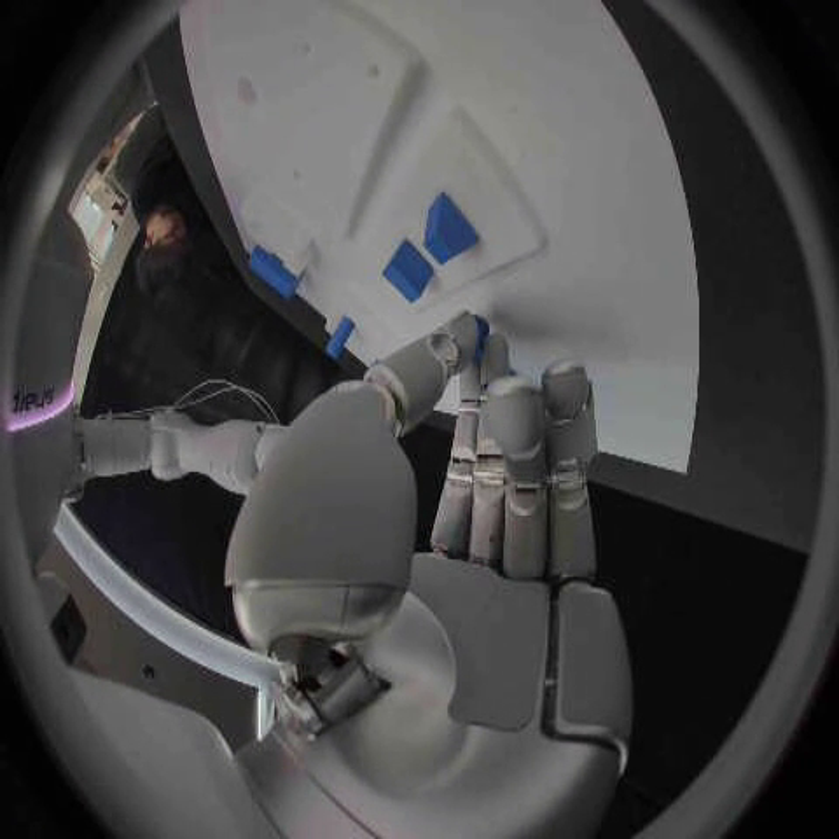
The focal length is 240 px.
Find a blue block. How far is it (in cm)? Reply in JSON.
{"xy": [450, 231], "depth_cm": 7.8}
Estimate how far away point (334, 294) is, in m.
0.232
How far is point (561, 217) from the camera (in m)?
0.063
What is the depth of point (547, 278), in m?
0.088
